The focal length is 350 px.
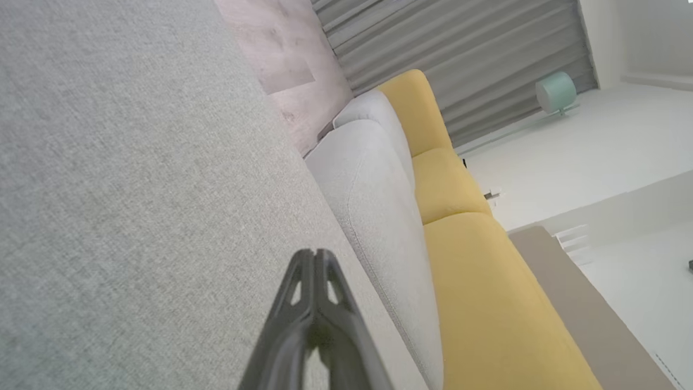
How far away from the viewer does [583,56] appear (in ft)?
11.07

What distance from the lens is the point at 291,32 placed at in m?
2.21

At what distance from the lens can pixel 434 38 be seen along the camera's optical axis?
3.42 m

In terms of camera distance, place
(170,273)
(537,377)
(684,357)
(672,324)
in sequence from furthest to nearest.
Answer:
1. (672,324)
2. (684,357)
3. (537,377)
4. (170,273)

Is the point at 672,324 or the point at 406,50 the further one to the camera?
the point at 406,50

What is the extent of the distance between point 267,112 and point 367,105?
161.2cm

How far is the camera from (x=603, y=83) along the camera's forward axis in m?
3.37

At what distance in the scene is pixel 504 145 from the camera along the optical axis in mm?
3194

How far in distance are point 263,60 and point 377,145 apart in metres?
0.72

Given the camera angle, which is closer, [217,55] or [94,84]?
[94,84]

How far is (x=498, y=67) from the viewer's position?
11.354 feet

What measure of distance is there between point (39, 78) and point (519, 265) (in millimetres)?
1388

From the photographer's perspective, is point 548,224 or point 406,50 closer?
point 548,224

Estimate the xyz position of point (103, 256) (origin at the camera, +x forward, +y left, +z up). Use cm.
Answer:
(12.1, 9.3, -2.3)

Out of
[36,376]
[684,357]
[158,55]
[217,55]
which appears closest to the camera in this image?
[36,376]

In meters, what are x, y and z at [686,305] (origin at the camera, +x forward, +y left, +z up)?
(1.410, -1.362, -0.443)

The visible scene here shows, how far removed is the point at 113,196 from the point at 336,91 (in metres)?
2.78

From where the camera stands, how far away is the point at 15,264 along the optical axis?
0.09 m

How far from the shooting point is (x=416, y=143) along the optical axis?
9.321ft

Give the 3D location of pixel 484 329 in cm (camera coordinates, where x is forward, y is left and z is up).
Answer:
(97.6, -39.0, -38.2)

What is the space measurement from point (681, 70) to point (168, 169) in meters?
3.71

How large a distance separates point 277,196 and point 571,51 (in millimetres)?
3929

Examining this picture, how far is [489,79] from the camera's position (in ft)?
11.48
